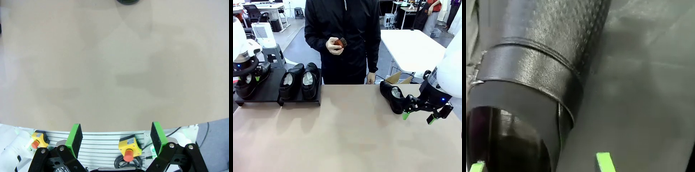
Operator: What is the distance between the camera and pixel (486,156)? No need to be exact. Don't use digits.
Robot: twenty centimetres
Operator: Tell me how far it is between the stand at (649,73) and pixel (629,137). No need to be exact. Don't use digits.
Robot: six centimetres
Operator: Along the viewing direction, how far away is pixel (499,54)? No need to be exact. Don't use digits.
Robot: fourteen centimetres
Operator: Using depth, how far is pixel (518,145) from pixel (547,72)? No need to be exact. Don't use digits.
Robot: nine centimetres
